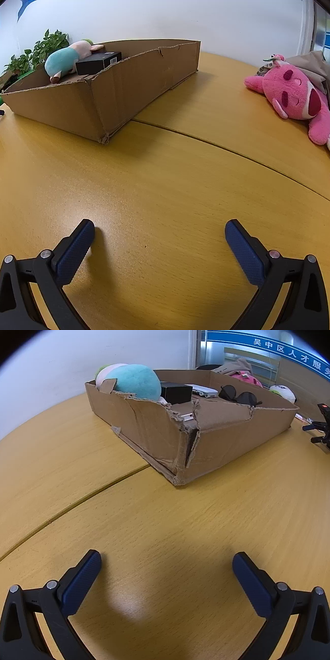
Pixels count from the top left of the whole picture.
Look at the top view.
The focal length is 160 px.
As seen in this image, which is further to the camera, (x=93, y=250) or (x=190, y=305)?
(x=93, y=250)

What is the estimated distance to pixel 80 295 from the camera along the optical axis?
0.230 feet

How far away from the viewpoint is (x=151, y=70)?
0.633 feet

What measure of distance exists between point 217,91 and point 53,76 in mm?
442

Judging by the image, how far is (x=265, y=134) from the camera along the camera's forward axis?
0.19m

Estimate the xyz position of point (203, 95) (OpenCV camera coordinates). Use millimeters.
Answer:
(72, -128, 258)

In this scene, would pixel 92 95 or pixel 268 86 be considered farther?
pixel 268 86

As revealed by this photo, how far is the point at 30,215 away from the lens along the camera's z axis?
0.350 ft

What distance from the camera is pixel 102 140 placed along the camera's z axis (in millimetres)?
169

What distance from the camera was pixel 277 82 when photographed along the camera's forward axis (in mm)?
203

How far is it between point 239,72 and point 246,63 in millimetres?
319

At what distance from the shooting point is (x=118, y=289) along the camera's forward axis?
7.8cm

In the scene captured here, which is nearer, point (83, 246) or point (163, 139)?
point (83, 246)

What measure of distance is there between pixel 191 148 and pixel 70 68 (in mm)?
446

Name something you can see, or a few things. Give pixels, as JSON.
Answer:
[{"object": "beige cloth", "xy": [325, 74]}, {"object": "pink plush", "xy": [297, 99]}]

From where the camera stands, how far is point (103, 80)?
129mm

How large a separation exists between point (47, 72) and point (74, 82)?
37.4 cm

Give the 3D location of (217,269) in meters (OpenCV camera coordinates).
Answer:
(0.039, 0.075, 0.089)
